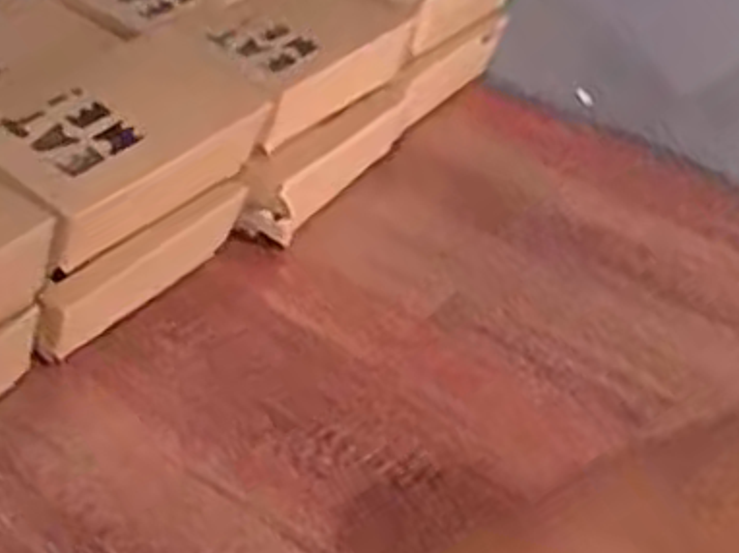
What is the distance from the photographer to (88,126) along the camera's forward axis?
21.92 inches

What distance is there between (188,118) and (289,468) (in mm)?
186

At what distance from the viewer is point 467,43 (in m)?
0.828

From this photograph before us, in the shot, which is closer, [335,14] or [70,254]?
[70,254]

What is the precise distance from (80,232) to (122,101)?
81mm

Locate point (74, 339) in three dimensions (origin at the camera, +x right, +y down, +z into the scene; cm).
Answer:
(-15.5, 3.3, 57.5)

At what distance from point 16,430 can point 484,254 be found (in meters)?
0.299

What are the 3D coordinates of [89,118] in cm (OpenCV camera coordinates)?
(-14.2, -8.0, 56.1)

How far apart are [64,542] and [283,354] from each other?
0.163 meters

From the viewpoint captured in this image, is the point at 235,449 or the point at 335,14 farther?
the point at 335,14

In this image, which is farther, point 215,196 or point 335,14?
point 335,14

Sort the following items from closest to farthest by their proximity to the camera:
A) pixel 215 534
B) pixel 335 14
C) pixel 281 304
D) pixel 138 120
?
pixel 215 534 → pixel 138 120 → pixel 281 304 → pixel 335 14

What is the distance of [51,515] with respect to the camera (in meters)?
0.498

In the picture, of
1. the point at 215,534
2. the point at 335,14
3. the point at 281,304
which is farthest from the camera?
the point at 335,14

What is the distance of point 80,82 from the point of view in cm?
57.6

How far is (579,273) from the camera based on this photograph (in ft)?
2.254

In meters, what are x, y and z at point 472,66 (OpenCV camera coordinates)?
(0.076, -0.156, 0.858)

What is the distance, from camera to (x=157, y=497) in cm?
51.1

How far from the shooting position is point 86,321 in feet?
1.896

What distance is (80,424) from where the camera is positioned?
1.770ft

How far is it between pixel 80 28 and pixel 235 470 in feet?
0.916

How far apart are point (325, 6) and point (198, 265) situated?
203mm

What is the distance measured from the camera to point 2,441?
0.524 metres
